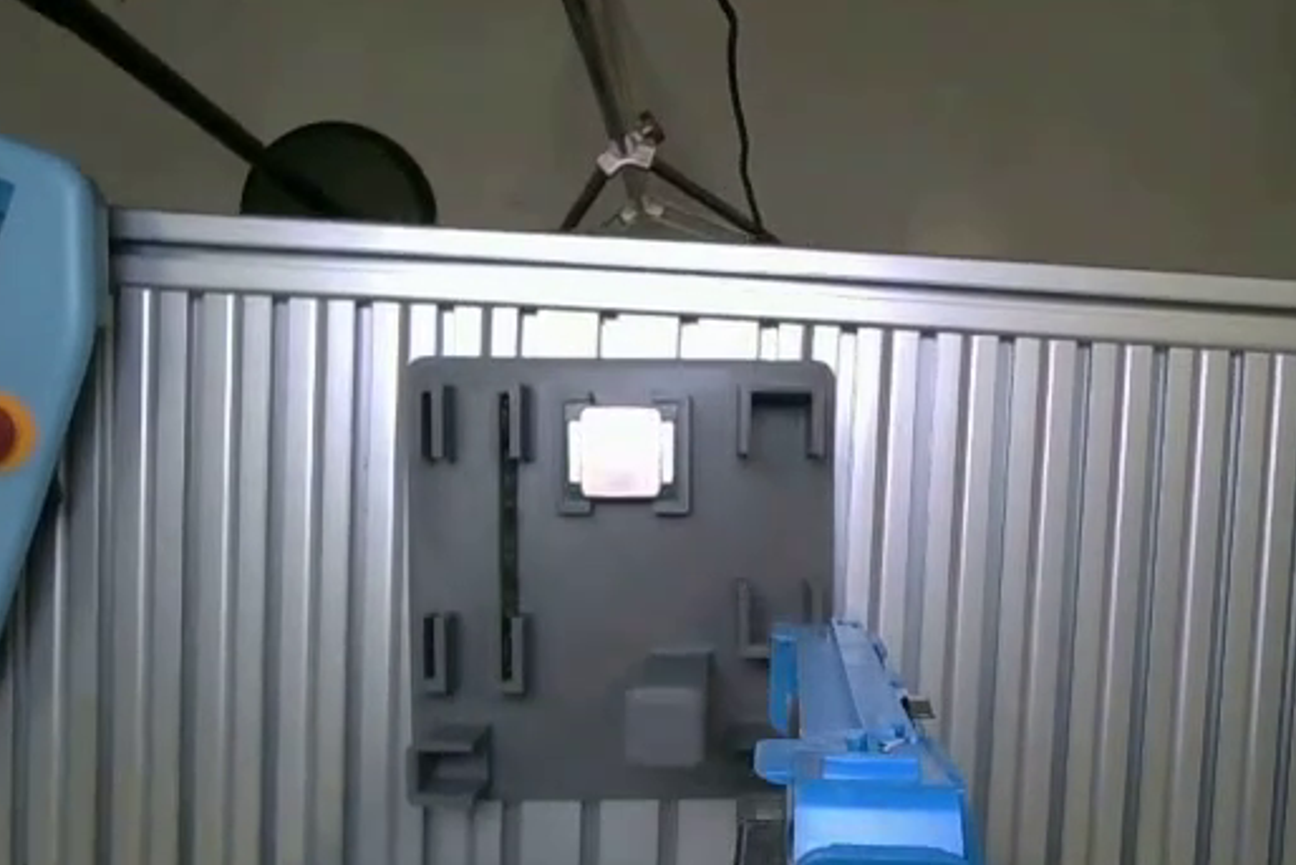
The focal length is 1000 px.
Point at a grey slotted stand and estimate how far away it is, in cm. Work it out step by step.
Position in the image: (624, 518)
Edges: (617, 364), (617, 795)
Size in the image = 795 − 364 = 431 px
Physical size ≈ 20.9 cm
Depth = focal length × physical size / size in the image = 1000 × 20.9 / 431 = 48.5 cm
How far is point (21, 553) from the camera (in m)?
0.45
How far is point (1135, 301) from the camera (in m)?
0.52
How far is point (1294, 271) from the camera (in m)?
1.36
